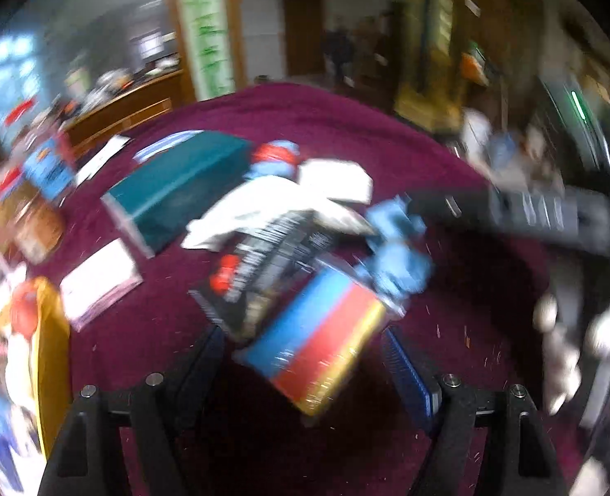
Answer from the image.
Q1. Compute the depth of the spot at (116,342) in camera coordinates.
A1. 14.6 cm.

Q2. Compute the depth of the spot at (90,294) in camera coordinates.
A2. 14.6 cm.

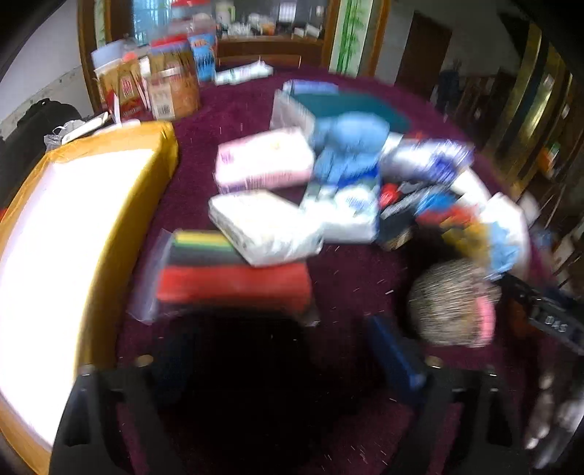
Q3. Compute the depth of the spot at (460,336) in camera coordinates.
A3. 8.2 cm.

Q4. Compute the depth of the spot at (160,133) in camera coordinates.
A4. 14.9 cm.

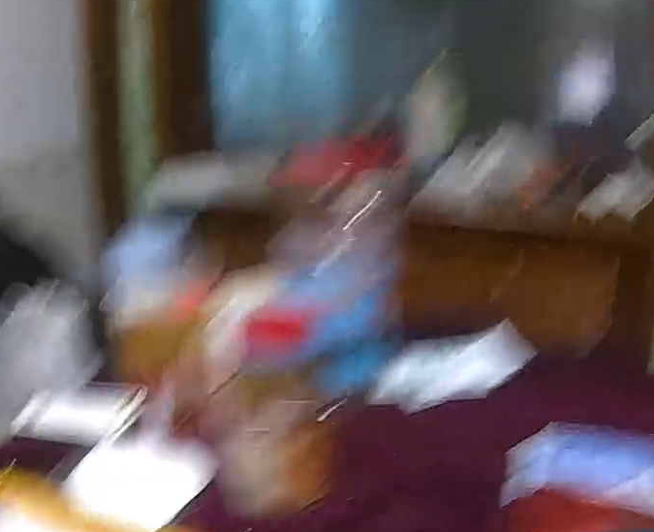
Q5. Compute the depth of the spot at (526,361) in camera coordinates.
A5. 63.5 cm.

Q6. Compute the depth of the spot at (44,484) in camera coordinates.
A6. 42.0 cm.

